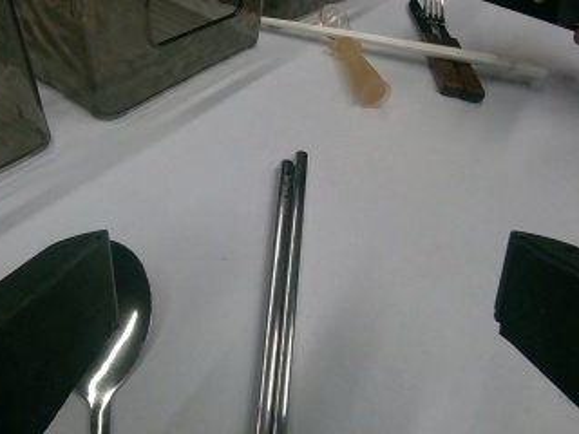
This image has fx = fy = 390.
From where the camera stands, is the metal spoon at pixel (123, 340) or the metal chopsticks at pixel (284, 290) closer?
The metal spoon.
